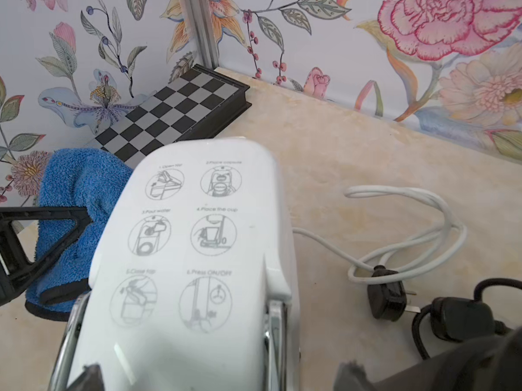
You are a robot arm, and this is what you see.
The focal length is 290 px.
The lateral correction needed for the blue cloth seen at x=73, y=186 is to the left.
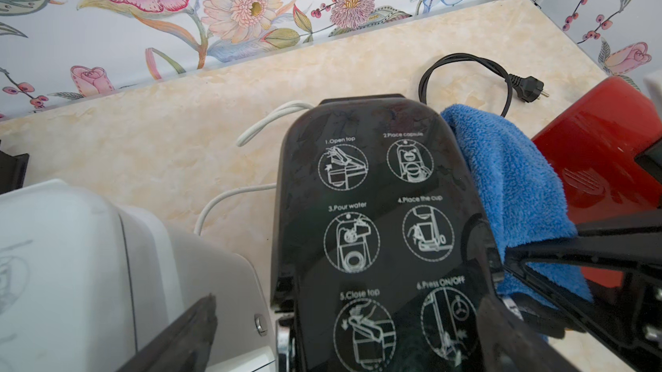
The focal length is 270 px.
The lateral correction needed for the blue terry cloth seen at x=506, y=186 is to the right.
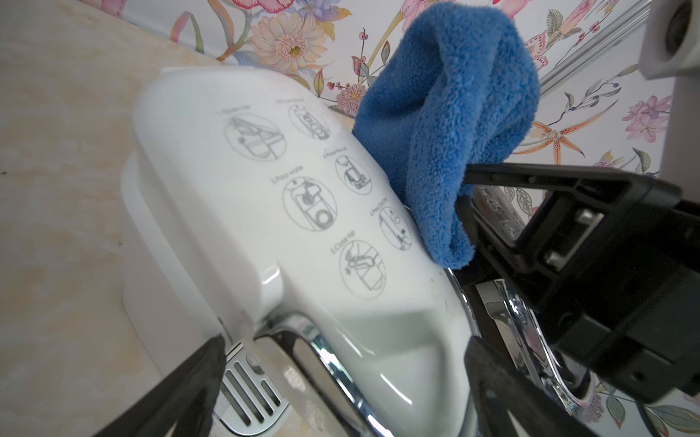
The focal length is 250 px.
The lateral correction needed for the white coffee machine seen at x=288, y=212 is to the left.
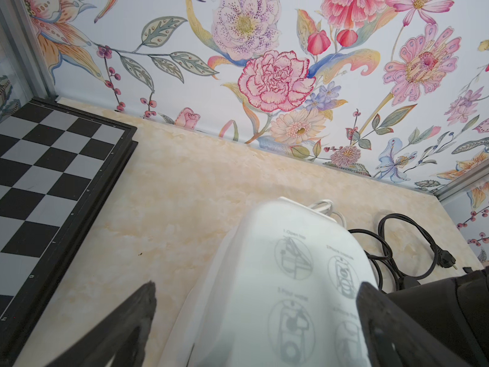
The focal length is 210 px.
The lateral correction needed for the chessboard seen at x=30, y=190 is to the left.
